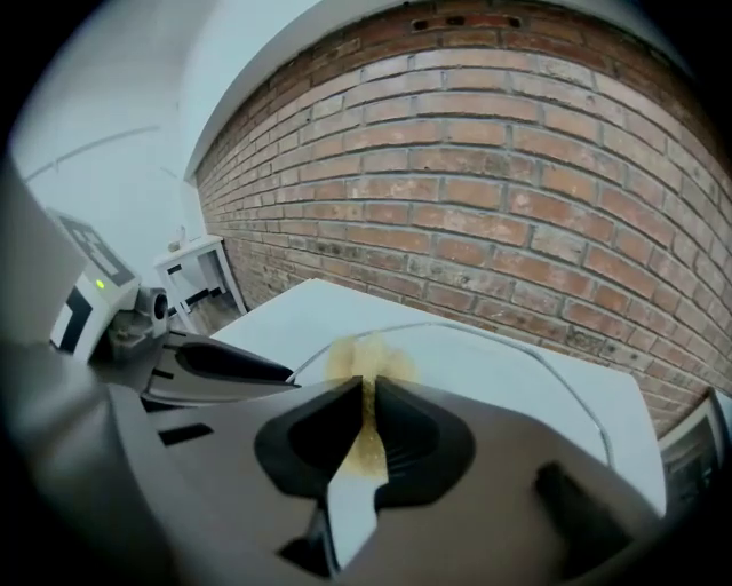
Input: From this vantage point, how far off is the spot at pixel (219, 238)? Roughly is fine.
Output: 45 inches
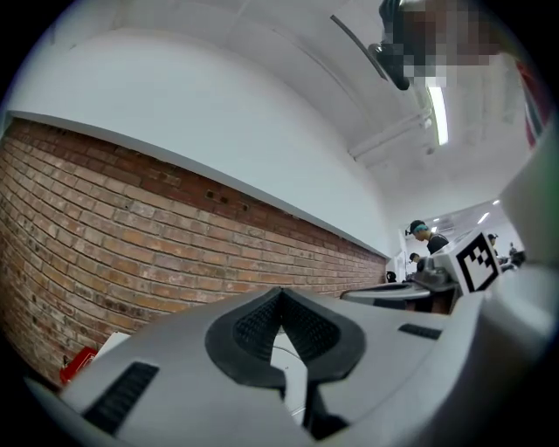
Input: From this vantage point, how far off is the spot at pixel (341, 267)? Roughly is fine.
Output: 46 inches
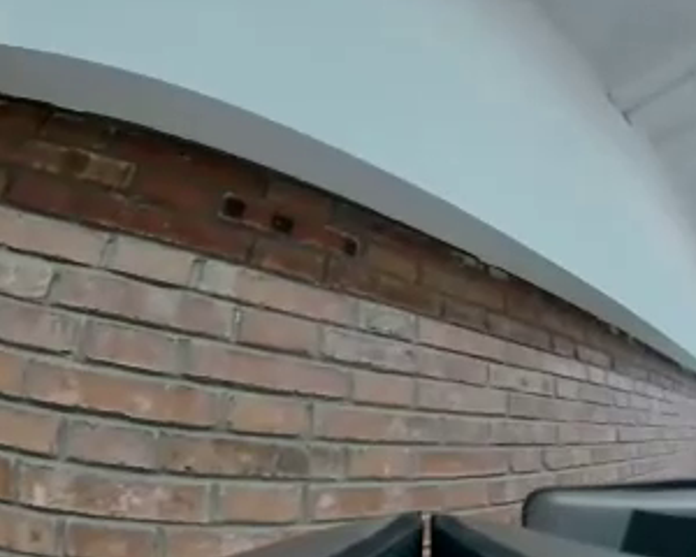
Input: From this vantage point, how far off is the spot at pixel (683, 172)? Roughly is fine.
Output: 84 inches
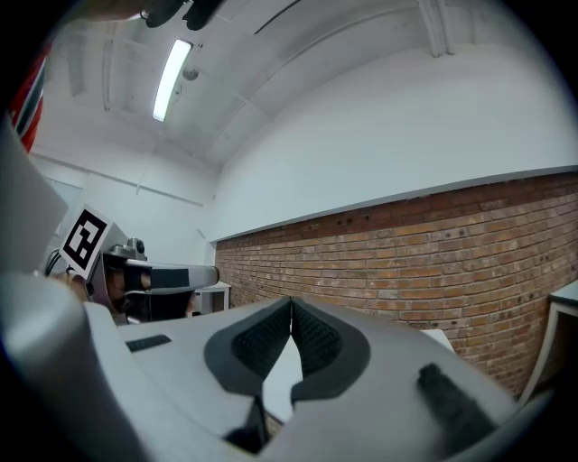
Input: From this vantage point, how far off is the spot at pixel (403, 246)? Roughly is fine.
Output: 25 inches
